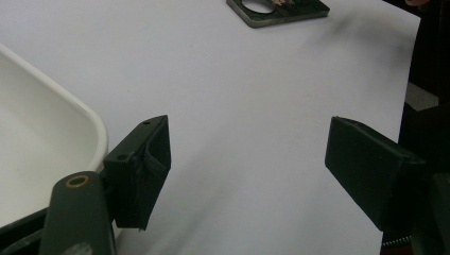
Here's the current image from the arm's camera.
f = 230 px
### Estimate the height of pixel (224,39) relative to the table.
0.0in.

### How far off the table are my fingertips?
3.2in.

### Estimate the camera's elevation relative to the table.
6.7in.

